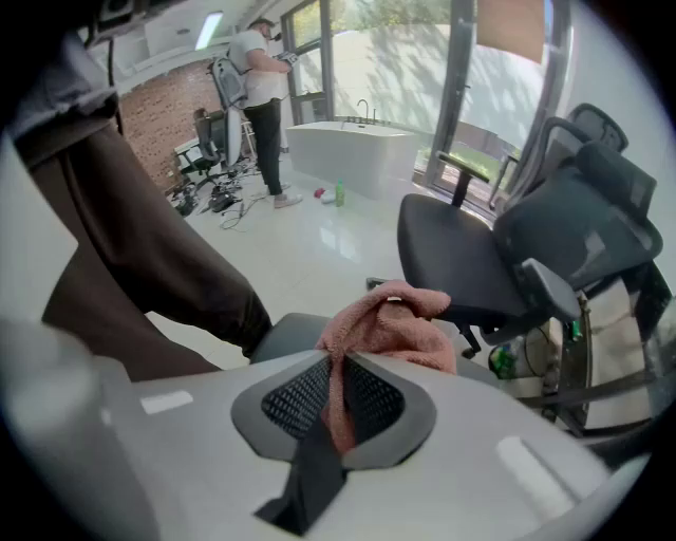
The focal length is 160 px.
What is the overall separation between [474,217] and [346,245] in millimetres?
758

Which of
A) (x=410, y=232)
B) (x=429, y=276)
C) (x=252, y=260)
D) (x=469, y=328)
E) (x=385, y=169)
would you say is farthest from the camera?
(x=385, y=169)

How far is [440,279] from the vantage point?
34.1 centimetres

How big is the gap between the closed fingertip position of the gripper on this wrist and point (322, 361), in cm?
1.4

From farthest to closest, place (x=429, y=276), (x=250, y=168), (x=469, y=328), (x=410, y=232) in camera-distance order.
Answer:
(x=250, y=168) → (x=469, y=328) → (x=410, y=232) → (x=429, y=276)

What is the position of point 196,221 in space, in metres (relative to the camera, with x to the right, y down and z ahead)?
(-1.532, -0.531, 1.317)

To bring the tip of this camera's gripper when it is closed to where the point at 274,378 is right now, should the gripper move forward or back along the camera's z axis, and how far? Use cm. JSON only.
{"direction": "back", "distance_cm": 4.3}

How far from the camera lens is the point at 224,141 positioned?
2.782 ft

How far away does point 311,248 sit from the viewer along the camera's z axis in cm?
106.6

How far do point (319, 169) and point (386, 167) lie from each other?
780 millimetres

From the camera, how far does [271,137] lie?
954 mm

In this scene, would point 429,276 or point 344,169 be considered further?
point 344,169

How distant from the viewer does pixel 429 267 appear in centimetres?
36.3

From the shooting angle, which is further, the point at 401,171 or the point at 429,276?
the point at 401,171

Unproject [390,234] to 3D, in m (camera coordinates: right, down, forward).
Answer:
(0.375, -0.278, 1.148)

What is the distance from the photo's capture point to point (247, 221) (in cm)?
125.7

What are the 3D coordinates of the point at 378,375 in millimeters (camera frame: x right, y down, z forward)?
(19, 53, 71)

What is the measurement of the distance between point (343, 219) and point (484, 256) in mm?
1018

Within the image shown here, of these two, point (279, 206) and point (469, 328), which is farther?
point (279, 206)

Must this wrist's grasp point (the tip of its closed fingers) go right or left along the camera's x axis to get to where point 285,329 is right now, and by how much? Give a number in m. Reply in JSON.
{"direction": "left", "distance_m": 0.041}

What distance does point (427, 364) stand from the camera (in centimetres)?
9.0

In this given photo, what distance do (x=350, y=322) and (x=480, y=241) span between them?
61.5 centimetres

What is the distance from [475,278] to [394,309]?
394 mm

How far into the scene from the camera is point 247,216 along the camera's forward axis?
4.263 feet

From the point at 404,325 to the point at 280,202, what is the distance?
1510 mm

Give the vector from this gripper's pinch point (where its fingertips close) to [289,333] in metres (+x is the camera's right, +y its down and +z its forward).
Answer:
(-0.036, 0.001, 0.022)

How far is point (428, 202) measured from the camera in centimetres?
55.3
